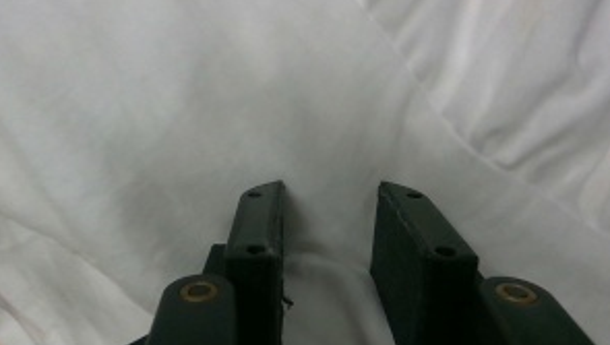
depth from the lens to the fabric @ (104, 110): 13.6 centimetres.
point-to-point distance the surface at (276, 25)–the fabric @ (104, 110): 5.9 centimetres.
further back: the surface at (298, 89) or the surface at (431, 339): The surface at (298, 89).
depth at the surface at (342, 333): 11.0 centimetres.
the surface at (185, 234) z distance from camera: 12.8 centimetres.
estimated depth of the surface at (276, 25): 14.5 centimetres.
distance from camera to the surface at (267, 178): 13.0 centimetres.
